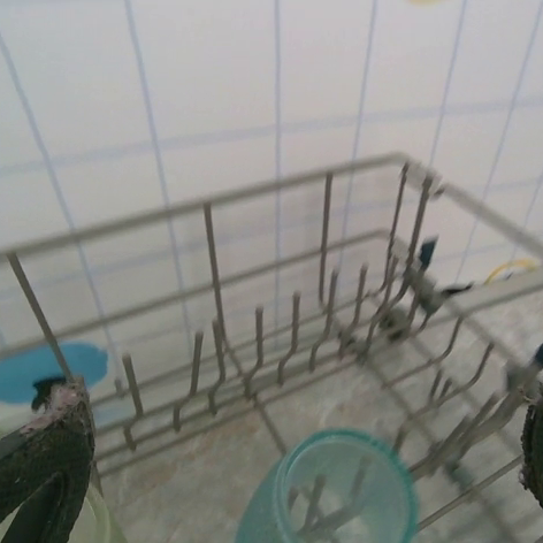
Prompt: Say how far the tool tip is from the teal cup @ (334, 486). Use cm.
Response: 8.8 centimeters.

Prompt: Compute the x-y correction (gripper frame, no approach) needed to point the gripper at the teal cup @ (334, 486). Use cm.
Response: Right 1.0 centimeters, then down 7.6 centimeters.

